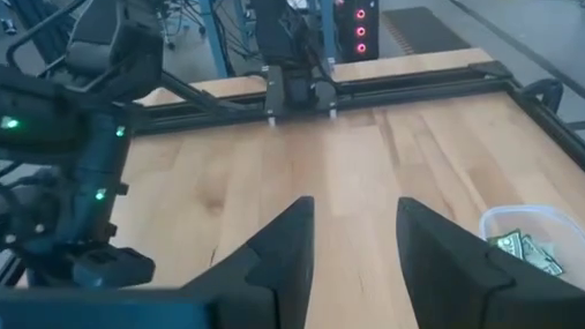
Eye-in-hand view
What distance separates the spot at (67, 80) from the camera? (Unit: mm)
315 millimeters
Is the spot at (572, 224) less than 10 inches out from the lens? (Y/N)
N
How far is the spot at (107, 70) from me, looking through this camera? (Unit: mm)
311 millimeters
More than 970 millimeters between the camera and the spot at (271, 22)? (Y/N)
N
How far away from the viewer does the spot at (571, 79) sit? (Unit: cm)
218.8 centimeters
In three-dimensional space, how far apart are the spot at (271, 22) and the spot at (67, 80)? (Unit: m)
0.304 meters
